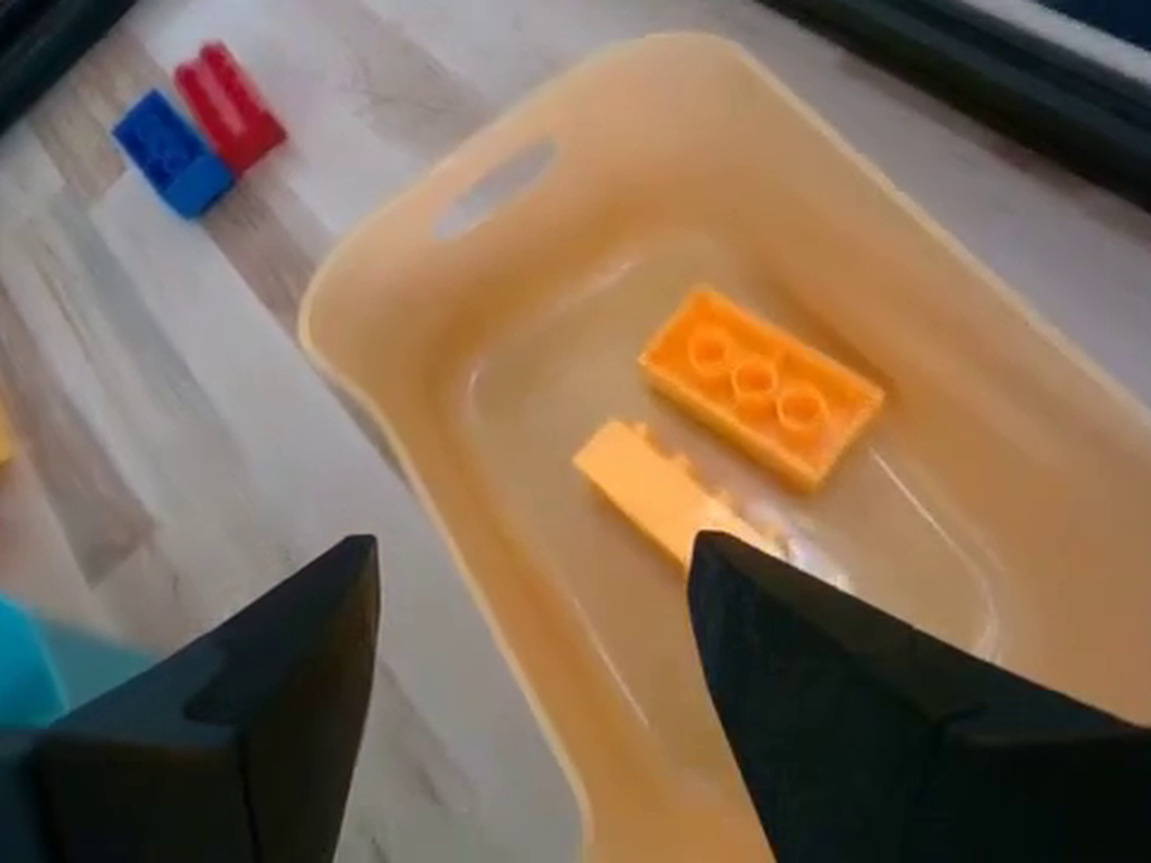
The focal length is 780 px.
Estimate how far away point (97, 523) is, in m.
0.332
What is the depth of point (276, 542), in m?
0.297
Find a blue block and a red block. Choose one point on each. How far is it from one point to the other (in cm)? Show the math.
Blue block: at (190, 176), depth ≈ 35.3 cm
Red block: at (231, 111), depth ≈ 35.6 cm
Gap in the image plane ≈ 3.6 cm
Depth gap = 35.6 - 35.3 = 0.3 cm
Distance = sqrt(gap in the image plane^2 + depth gap^2) = sqrt(3.6^2 + 0.3^2) = 3.6 cm
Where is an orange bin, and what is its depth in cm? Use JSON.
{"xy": [1010, 516], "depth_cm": 20.1}
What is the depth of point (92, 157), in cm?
41.4
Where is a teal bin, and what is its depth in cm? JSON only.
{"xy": [13, 682], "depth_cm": 27.5}
